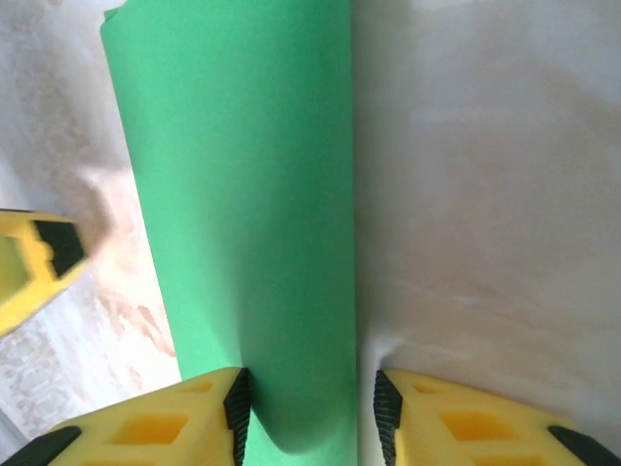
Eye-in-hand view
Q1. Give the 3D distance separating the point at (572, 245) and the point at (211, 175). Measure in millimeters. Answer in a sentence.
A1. The estimated distance from the point at (211, 175) to the point at (572, 245) is 75 millimetres.

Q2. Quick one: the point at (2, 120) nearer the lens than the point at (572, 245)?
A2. No.

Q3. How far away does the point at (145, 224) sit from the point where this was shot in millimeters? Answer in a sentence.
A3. From where the picture was taken, the point at (145, 224) is about 133 millimetres away.

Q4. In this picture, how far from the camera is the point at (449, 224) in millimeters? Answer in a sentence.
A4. As far as I can tell, the point at (449, 224) is 70 millimetres from the camera.

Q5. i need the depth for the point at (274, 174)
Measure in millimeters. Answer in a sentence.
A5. The point at (274, 174) appears at a camera distance of 81 millimetres.

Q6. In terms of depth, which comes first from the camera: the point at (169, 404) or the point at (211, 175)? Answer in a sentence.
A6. In the comparison between the point at (169, 404) and the point at (211, 175), the closer to the camera is the point at (169, 404).

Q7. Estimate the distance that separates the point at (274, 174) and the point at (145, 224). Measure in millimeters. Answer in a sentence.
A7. The point at (274, 174) and the point at (145, 224) are 72 millimetres apart.

